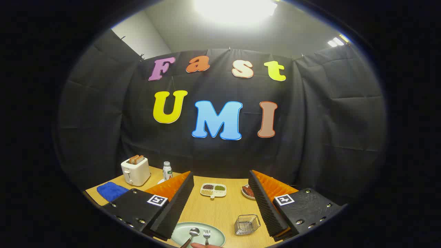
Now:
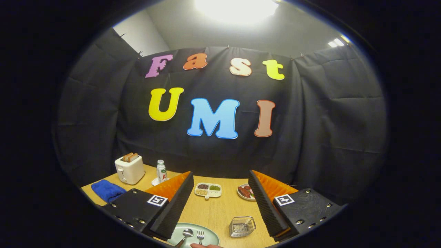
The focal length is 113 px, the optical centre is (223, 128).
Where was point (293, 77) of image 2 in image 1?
[294, 78]
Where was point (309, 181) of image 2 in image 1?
[312, 180]
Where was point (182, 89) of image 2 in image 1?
[185, 92]
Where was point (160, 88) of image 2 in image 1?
[164, 91]
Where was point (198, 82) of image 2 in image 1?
[202, 85]
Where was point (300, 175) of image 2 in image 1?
[302, 175]
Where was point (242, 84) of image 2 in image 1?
[245, 86]
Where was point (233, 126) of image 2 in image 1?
[237, 127]
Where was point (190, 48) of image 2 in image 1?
[192, 50]
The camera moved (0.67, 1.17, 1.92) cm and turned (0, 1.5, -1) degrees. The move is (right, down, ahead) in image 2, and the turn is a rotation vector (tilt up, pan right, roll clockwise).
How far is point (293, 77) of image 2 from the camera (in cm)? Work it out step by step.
In image 1: (294, 78)
Lens distortion: too large to triangulate
Depth by eye ≈ 67.0 cm
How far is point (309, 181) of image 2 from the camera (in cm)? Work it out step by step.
In image 1: (312, 180)
Lens distortion: too large to triangulate
Depth by eye ≈ 53.5 cm
